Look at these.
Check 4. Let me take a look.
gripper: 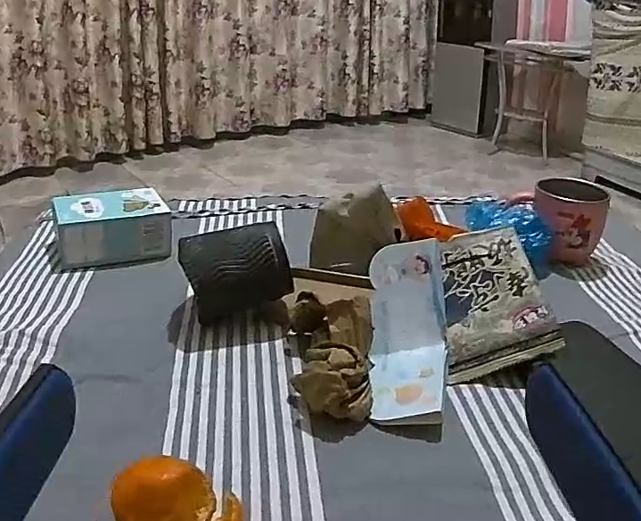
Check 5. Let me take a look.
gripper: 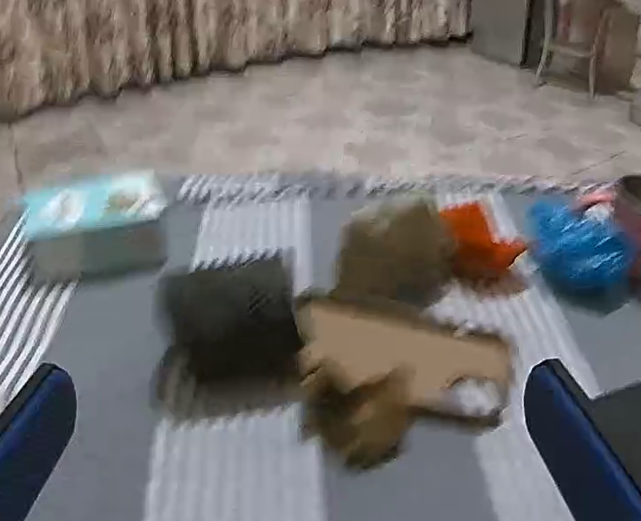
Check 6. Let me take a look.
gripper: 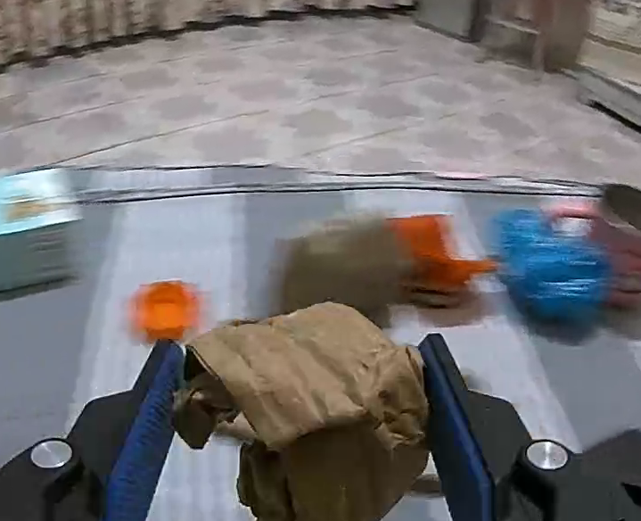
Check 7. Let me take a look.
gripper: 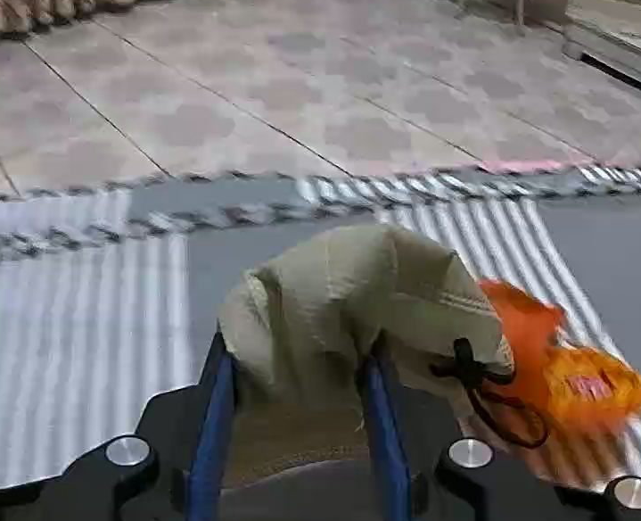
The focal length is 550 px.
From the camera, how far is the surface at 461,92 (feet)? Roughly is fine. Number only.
5

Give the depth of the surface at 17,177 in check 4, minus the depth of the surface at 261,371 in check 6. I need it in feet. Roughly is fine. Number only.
7

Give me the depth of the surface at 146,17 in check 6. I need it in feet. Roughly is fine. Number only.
7

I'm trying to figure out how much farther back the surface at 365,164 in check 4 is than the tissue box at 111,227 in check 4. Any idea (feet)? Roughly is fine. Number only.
6

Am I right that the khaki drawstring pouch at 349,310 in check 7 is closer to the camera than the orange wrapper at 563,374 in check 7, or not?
yes

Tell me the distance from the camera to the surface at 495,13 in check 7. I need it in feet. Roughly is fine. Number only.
7

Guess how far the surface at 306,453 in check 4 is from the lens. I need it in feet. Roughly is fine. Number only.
1

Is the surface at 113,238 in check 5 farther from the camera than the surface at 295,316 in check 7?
yes

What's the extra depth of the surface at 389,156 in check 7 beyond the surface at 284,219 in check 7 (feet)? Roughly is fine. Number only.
3

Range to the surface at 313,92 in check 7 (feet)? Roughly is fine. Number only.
5

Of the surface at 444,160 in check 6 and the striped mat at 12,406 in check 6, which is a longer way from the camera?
surface at 444,160 in check 6

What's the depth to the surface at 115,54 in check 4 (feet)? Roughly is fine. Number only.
7

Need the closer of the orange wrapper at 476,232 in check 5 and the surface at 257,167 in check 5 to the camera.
orange wrapper at 476,232 in check 5

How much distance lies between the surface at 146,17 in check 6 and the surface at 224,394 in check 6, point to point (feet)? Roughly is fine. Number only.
8

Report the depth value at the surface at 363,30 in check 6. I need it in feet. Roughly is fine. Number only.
8

